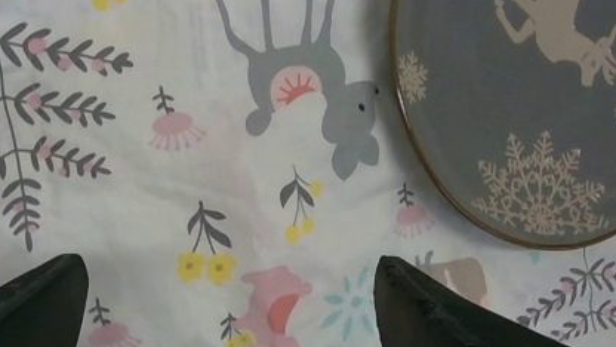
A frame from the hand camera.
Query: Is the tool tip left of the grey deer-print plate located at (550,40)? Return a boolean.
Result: True
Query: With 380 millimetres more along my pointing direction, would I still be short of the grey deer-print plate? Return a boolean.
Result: False
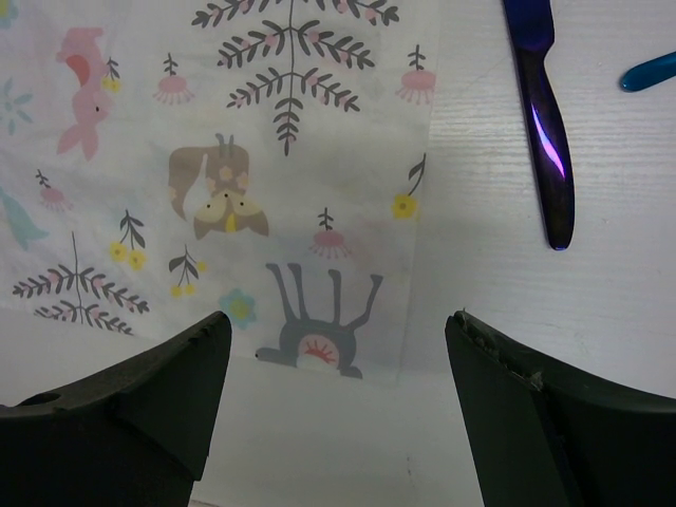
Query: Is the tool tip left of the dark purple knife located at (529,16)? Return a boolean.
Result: True
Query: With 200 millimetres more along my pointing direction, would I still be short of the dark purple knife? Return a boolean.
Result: False
